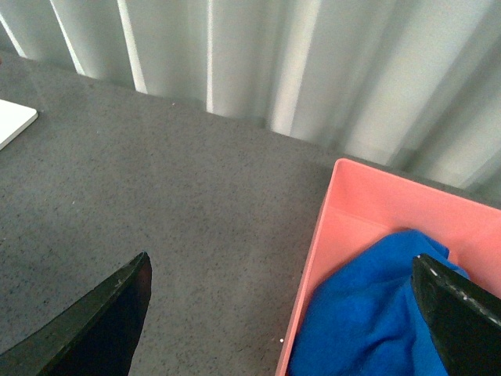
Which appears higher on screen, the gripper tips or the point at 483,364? the gripper tips
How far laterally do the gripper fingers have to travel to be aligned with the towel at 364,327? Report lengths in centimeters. right by 12.5
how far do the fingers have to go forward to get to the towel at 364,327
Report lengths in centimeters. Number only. 15.9
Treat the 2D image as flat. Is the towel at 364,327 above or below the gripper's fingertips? below
